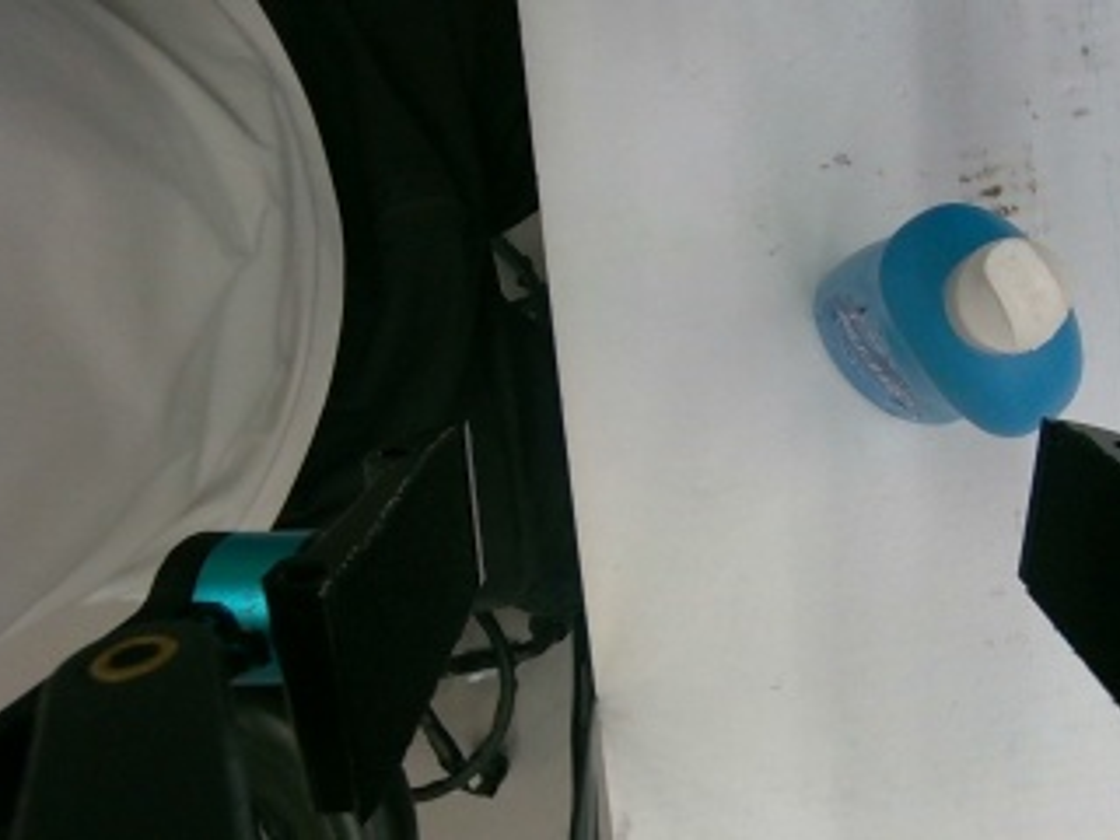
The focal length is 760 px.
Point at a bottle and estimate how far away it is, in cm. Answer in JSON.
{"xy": [946, 327], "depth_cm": 23.7}
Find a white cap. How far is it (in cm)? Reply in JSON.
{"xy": [1002, 288], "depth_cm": 21.1}
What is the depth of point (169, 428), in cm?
33.3
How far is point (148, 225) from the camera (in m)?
0.310
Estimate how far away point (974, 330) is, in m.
0.222
